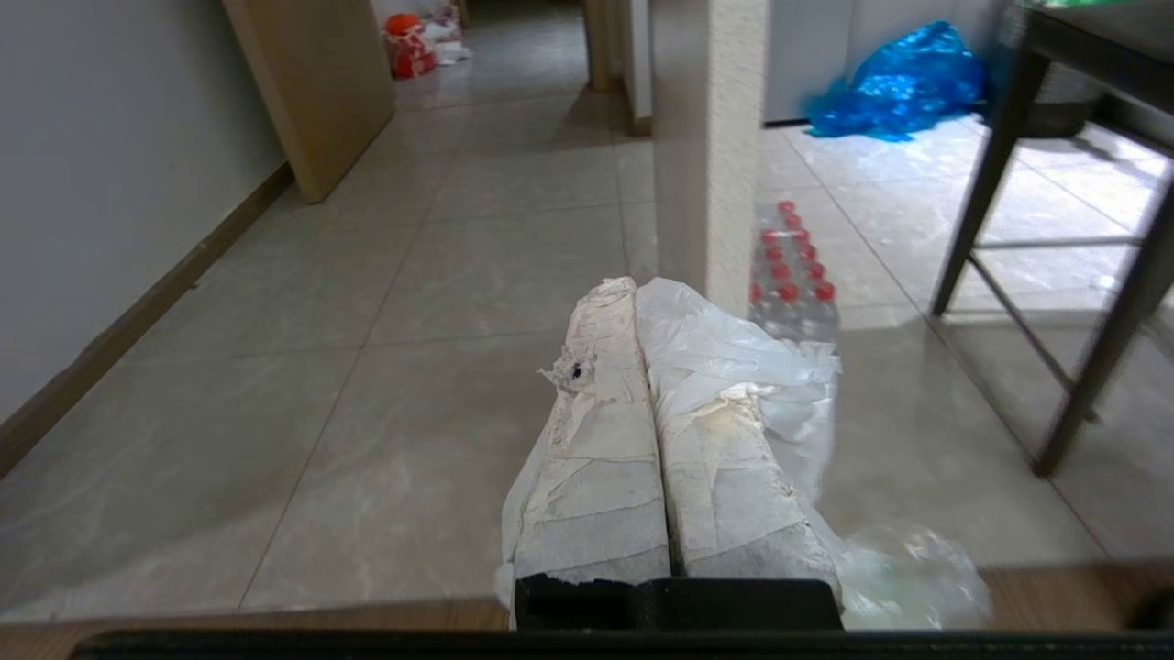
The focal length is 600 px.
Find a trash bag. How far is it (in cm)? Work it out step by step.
Location: (919, 79)
Opposite edges: (813, 134), (973, 54)
Apparent size = sqrt((973 - 813)^2 + (134 - 54)^2) = 179 px
Actual size ≈ 58.8 cm
Depth = focal length * actual size / apparent size = 600 * 58.8 / 179 = 197.1 cm
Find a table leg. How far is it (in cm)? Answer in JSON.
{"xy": [1143, 296], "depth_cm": 71.3}
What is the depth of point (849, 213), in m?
1.637
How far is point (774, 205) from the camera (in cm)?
125.7
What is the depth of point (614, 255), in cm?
156.8
